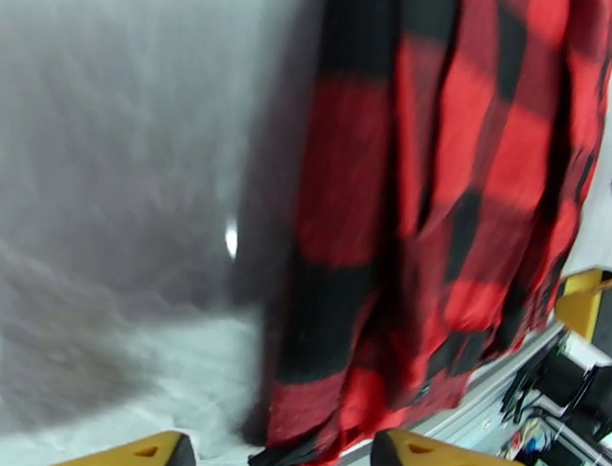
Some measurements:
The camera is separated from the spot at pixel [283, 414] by 10.6 centimeters.
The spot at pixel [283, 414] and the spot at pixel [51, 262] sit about 7.6 centimeters from each other.
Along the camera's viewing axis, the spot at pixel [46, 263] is 6.8 centimeters out.
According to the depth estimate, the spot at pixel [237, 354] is 10.9 centimeters from the camera.
